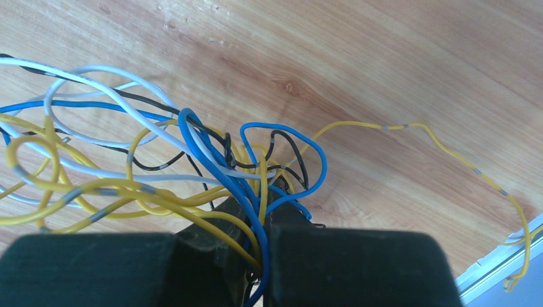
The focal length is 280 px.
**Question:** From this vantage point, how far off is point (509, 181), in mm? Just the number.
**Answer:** 136

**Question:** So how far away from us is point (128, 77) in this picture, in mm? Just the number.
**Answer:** 133

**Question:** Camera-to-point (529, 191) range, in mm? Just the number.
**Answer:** 137

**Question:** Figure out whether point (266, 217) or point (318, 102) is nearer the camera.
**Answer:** point (266, 217)

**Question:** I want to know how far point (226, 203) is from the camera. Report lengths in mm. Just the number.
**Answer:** 104

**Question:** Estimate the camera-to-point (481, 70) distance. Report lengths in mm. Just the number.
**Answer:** 115

